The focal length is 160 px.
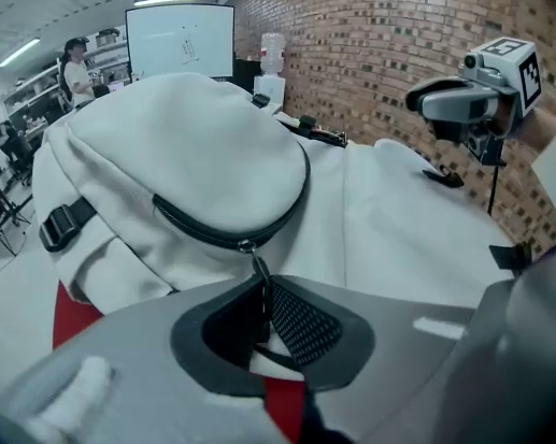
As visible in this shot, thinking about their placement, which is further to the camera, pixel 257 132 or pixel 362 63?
pixel 362 63

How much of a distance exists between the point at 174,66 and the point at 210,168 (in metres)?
2.033

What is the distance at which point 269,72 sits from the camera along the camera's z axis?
49.74 inches

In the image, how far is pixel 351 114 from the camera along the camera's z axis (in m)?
1.080

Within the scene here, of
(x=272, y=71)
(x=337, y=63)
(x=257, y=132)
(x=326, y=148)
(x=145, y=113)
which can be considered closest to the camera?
(x=145, y=113)

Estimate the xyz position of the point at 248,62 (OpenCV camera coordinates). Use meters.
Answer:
(-0.317, -1.916, 1.380)

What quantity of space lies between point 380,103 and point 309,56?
2.803ft

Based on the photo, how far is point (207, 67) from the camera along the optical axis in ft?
3.957

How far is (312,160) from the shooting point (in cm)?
24.5

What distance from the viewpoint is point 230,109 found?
0.575ft

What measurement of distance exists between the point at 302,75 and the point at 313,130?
1598 mm

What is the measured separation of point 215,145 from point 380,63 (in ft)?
4.363

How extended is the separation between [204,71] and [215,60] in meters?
0.181

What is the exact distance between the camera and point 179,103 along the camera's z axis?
134 millimetres

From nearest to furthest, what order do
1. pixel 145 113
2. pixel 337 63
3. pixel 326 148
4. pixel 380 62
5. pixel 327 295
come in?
1. pixel 327 295
2. pixel 145 113
3. pixel 326 148
4. pixel 380 62
5. pixel 337 63

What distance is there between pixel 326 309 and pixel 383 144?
0.876 m

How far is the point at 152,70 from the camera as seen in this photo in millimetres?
903

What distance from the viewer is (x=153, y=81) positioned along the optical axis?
127 mm

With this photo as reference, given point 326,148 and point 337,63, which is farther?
point 337,63

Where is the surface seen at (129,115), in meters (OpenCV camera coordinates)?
(-0.152, -0.104, 0.104)

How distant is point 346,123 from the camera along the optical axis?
1152mm

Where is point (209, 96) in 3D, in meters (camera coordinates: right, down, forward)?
(-0.094, -0.172, 0.170)

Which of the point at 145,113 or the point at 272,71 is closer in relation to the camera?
the point at 145,113
